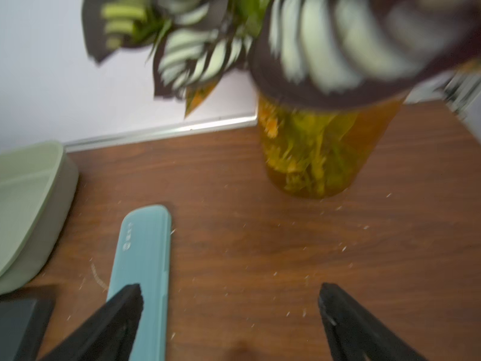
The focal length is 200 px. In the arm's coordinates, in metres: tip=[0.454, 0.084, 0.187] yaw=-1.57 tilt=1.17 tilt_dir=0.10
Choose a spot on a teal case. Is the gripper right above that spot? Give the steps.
Teal case: at (143, 246)
Spot straight below the gripper: (252, 333)
Error right in the picture ~ -0.137 m
Error up in the picture ~ 0.091 m
Picture right, in the arm's axes = (cos(yaw), sin(yaw)) = (cos(-1.57), sin(-1.57)) = (0.001, -1.000)
Picture up, in the arm's axes = (-sin(yaw), cos(yaw)) = (1.000, 0.001)
Move = error right * picture right + error up * picture up = -0.137 * (0.001, -1.000) + 0.091 * (1.000, 0.001) = (0.091, 0.137) m
Target = tip + move = (0.454, 0.084) + (0.091, 0.137) = (0.545, 0.221) m
Length of the move = sqrt(0.091**2 + 0.137**2) = 0.164 m
Lined up (within 0.02 m)? 0.164 >= 0.02, so no
